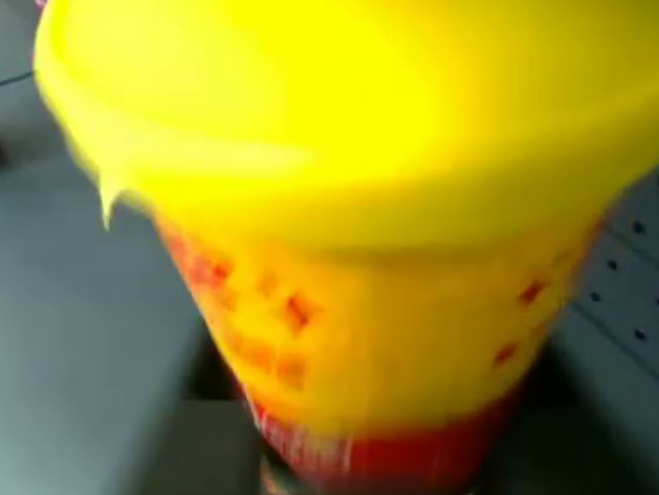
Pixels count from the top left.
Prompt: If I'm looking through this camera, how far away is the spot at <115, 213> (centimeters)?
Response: 31.0 cm

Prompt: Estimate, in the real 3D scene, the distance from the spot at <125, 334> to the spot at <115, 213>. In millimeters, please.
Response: 81 mm

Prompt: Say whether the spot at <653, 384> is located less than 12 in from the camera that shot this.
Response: yes

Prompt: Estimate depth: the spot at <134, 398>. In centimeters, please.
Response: 24.0 cm

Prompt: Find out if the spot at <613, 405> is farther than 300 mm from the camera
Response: no

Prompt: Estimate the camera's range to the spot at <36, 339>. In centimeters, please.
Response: 25.8 cm

